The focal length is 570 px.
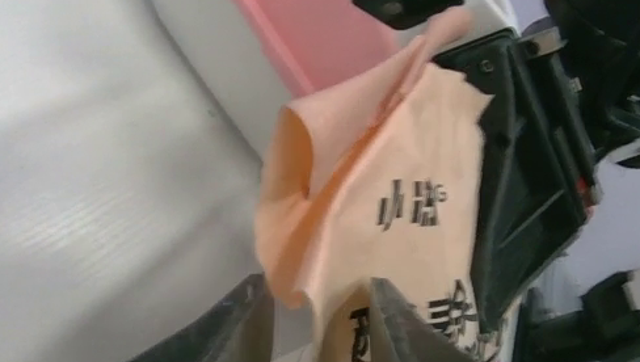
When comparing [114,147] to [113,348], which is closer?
[113,348]

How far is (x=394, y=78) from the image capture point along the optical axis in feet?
0.618

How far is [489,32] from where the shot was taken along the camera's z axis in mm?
267

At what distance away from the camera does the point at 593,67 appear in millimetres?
304

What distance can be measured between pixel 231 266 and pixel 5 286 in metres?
0.140

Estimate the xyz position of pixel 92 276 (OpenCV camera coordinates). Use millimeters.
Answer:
(-117, 49, 294)

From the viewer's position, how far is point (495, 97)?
246mm

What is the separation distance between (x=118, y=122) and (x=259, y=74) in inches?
3.76

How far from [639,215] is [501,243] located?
74.5 cm

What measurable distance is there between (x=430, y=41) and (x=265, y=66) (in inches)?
7.40

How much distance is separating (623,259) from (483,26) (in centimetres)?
78.8

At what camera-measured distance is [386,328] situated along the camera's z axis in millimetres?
103

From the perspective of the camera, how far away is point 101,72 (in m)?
0.368

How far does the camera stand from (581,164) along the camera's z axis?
0.882ft

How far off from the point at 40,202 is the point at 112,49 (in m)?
0.134

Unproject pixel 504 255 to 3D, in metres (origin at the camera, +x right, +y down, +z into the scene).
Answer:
(0.082, 0.033, 0.250)

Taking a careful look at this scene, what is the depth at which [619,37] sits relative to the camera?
289 mm

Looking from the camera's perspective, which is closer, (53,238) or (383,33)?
(53,238)

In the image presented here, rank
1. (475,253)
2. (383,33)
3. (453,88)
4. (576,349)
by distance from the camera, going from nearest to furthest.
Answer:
(453,88)
(475,253)
(383,33)
(576,349)

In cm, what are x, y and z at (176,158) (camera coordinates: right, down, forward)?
(-9.4, -1.5, 37.9)

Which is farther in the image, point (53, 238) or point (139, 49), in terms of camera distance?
point (139, 49)

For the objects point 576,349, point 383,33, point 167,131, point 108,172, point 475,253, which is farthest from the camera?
point 576,349

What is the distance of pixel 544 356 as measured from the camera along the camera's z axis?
65.3 centimetres
